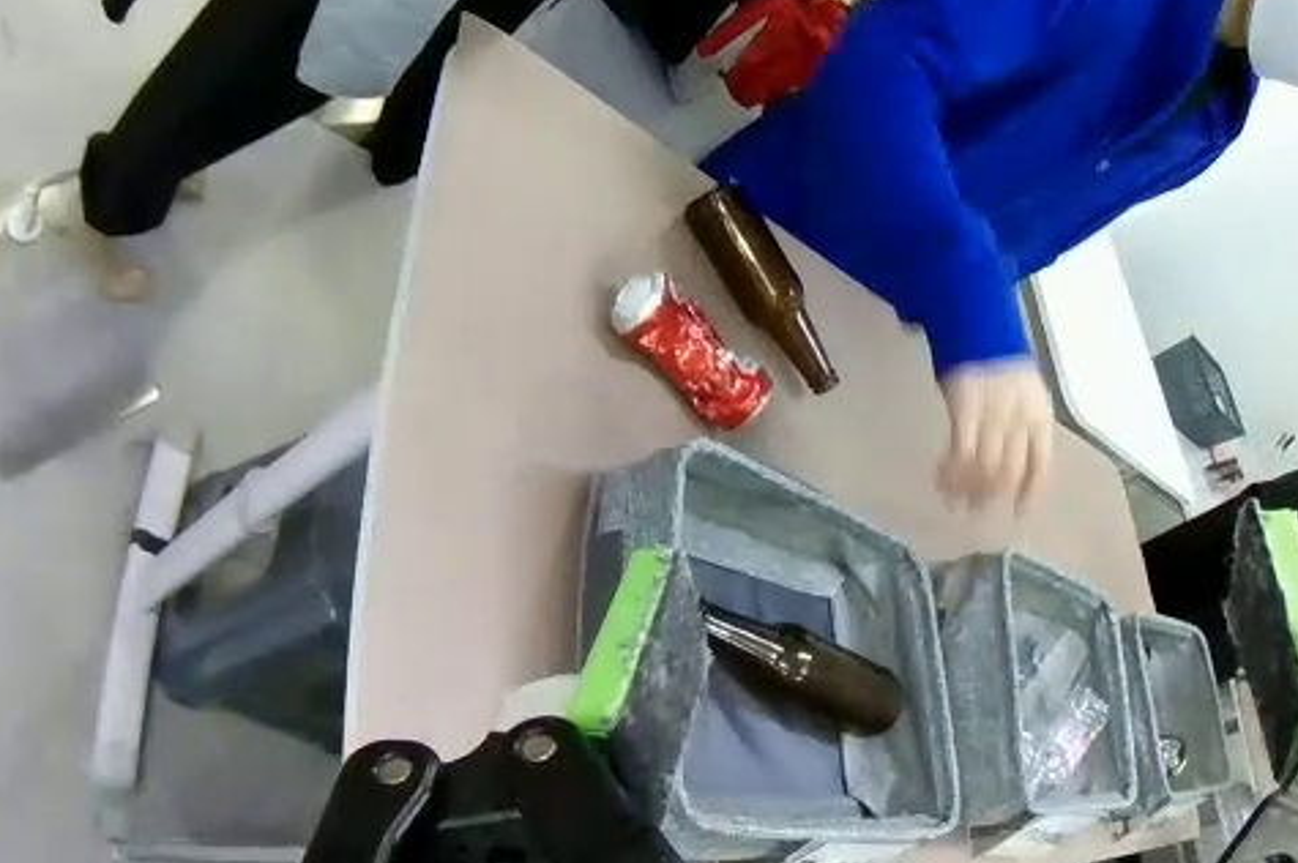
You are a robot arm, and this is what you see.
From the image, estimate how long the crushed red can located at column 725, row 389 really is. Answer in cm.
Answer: 12.7 cm
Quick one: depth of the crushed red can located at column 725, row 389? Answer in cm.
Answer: 68.3 cm
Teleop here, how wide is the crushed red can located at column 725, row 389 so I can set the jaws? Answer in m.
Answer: 0.048 m
